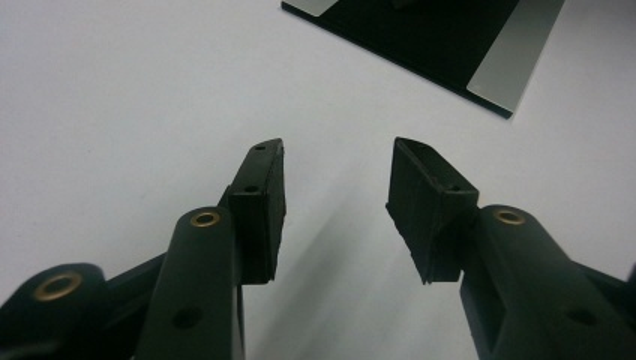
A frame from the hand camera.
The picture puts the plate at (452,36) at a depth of 8.6 in.
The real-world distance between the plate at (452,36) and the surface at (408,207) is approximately 6.8 in.
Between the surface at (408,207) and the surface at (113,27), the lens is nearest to the surface at (408,207).
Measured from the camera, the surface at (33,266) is 4.7 in away.
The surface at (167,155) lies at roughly 5.9 in from the camera.
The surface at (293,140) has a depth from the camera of 6.4 in.
